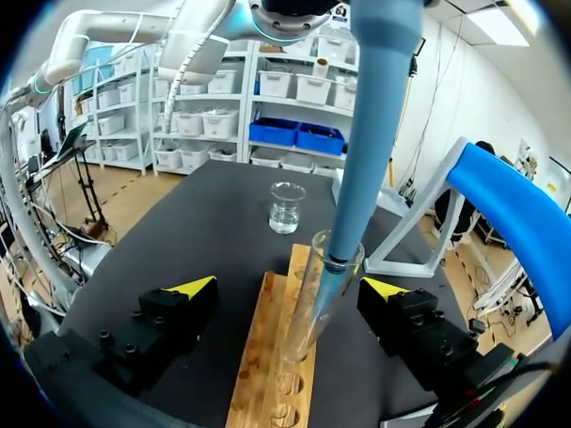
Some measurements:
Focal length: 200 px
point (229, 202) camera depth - 45.7 cm.
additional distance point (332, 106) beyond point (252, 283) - 119.2 cm.
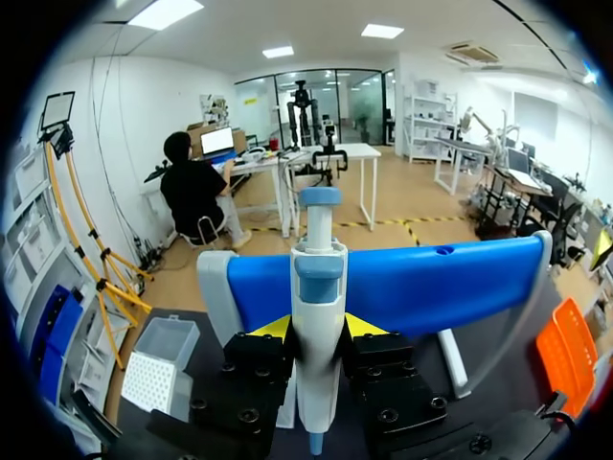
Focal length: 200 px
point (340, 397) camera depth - 24.5 cm.
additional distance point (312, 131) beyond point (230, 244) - 78.9 cm.
